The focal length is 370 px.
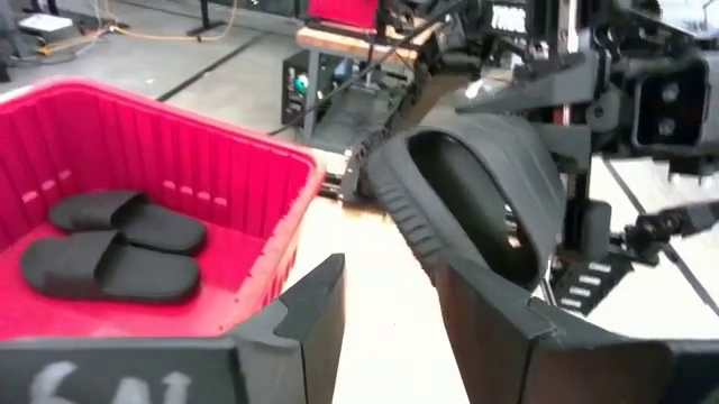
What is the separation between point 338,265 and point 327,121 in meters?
2.61

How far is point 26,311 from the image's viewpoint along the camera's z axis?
481 millimetres

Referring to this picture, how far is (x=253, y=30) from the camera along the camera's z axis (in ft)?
14.28

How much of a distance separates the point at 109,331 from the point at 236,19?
4.67 metres

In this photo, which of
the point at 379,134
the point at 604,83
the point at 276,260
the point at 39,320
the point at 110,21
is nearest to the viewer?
the point at 604,83

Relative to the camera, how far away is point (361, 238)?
0.73 metres

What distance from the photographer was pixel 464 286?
83 mm

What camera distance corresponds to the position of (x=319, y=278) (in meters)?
0.09

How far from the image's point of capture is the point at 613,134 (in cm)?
22.2

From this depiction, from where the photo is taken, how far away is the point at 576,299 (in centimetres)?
87.4

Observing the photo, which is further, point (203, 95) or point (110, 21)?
point (110, 21)

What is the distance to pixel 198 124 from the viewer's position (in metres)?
0.56

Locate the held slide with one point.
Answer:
(483, 192)

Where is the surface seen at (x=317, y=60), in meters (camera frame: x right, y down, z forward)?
(-0.244, -0.796, 1.979)

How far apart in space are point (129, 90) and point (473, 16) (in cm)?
310.2

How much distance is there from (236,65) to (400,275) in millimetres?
3446

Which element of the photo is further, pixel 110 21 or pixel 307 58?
pixel 110 21

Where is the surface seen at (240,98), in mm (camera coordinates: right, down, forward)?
(-989, -880, 2963)
